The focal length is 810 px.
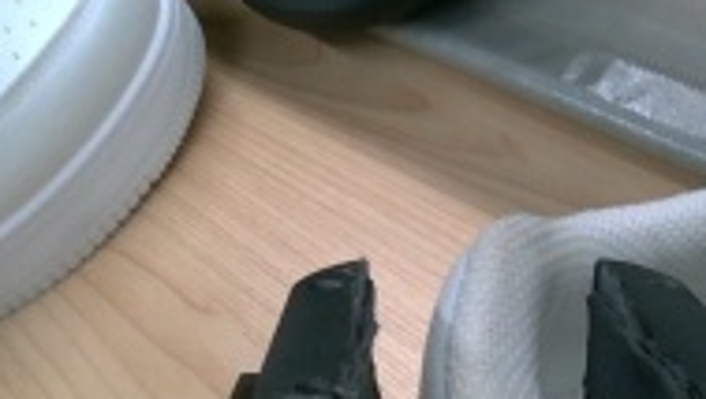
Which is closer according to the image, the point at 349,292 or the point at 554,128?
the point at 349,292

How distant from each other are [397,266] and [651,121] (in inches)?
3.29

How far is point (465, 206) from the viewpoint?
235 mm

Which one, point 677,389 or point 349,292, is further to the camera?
point 349,292

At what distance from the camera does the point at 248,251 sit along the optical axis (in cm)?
24.9

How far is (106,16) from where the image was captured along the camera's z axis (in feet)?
0.842

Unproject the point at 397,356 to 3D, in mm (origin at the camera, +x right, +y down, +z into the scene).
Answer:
(12, 41, 211)

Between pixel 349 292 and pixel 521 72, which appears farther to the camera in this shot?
pixel 521 72

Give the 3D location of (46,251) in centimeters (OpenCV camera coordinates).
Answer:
(-9.3, 1.6, 25.5)

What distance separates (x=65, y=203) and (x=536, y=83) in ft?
0.482

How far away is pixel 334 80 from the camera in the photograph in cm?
28.5

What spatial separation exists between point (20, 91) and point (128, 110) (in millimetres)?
31

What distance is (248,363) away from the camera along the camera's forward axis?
22.3cm

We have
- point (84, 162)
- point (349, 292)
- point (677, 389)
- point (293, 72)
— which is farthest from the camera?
point (293, 72)

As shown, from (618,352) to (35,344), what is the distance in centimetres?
20.8

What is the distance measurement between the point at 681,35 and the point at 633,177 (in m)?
0.054

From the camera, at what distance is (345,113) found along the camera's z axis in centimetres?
27.4

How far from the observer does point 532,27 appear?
267mm

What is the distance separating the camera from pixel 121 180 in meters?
0.263

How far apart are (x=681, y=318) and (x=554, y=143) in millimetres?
163

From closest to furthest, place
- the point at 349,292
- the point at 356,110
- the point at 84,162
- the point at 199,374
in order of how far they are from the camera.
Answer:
the point at 349,292, the point at 199,374, the point at 84,162, the point at 356,110

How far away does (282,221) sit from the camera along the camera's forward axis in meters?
0.252

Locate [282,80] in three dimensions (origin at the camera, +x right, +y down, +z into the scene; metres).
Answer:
(-0.024, -0.041, 0.293)
